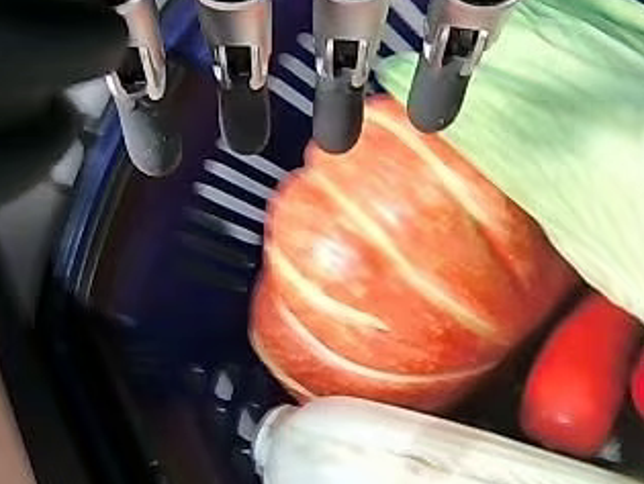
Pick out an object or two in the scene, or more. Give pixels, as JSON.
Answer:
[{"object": "orange pumpkin", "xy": [403, 276]}]

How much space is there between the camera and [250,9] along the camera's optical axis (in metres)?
0.138

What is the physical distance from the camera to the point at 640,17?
22.8cm

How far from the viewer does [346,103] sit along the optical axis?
172 mm

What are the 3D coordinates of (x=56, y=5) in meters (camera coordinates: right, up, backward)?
(-0.022, 0.019, -0.053)

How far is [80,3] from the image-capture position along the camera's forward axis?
5.6cm

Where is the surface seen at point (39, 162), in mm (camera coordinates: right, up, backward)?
(-26, 7, -59)

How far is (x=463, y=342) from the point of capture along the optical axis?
24.3 cm

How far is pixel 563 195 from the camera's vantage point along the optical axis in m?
0.217

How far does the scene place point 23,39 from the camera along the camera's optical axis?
0.050 metres

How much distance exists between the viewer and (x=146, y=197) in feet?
1.046
